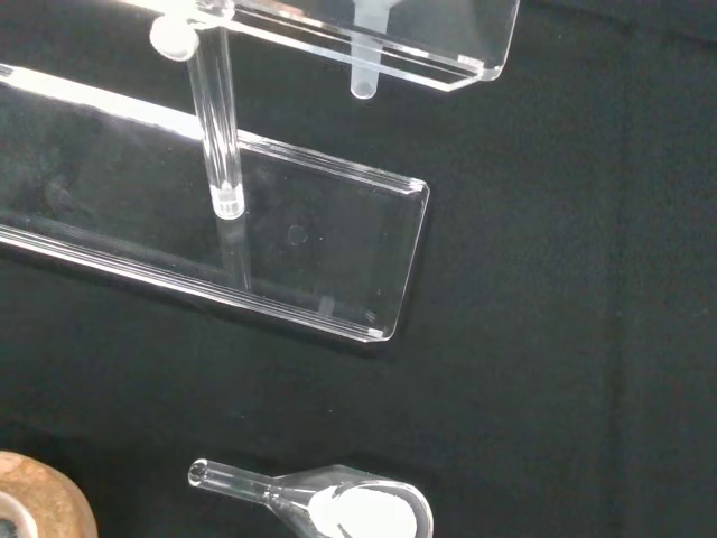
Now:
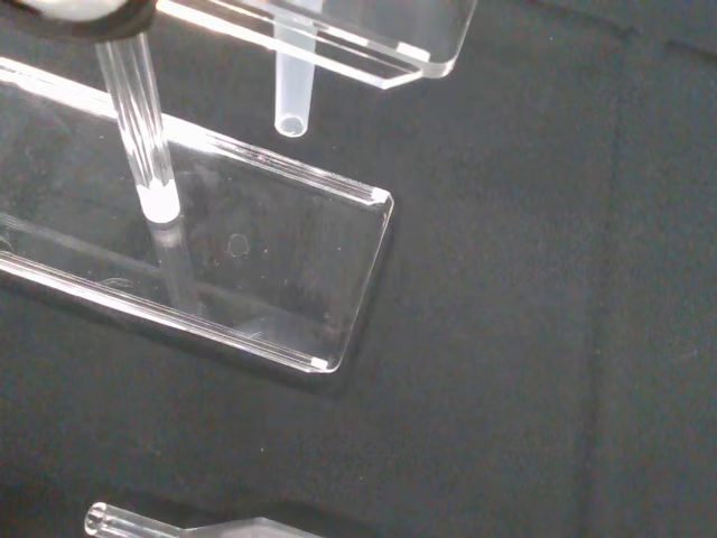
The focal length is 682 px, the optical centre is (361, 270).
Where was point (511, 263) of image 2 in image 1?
[537, 240]
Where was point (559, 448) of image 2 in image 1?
[590, 398]
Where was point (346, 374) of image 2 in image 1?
[399, 342]
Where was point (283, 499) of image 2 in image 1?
[353, 450]
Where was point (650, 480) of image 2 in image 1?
[672, 422]
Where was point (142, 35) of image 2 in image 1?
[228, 56]
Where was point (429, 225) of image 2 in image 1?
[461, 210]
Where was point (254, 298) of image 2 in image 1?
[313, 281]
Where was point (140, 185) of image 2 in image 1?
[213, 186]
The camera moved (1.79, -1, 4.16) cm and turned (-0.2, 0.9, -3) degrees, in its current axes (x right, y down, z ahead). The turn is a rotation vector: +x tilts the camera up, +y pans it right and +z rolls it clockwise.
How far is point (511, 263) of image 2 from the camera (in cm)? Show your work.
Match in image 1: (537, 240)
Lens distortion: small
With the camera's turn undone = (537, 240) rotated by (0.2, -0.9, 3) degrees = (527, 247)
Disparity in x = 527 - 511 = 16 px
Pixels from centre = 527 - 361 = 166 px
Depth = (focal length * move right - pixels from centre * move ahead) / disparity = (682 * 1.79 - 166 * 4.16) / 16 = (1220.78 - 690.56) / 16 = 530.22 / 16 = 33.1 cm
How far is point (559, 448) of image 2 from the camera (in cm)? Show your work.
Match in image 1: (590, 398)
Lens distortion: small
With the camera's turn undone = (590, 398) rotated by (0.2, -0.9, 3) degrees = (571, 406)
Disparity in y = 406 - 448 = -42 px
Pixels from centre = 406 - 270 = 136 px
Depth = (focal length * move down - pixels from centre * move ahead) / disparity = (682 * (-1) - 136 * 4.16) / (-42) = (-682 - 565.76) / (-42) = -1247.76 / (-42) = 29.7 cm
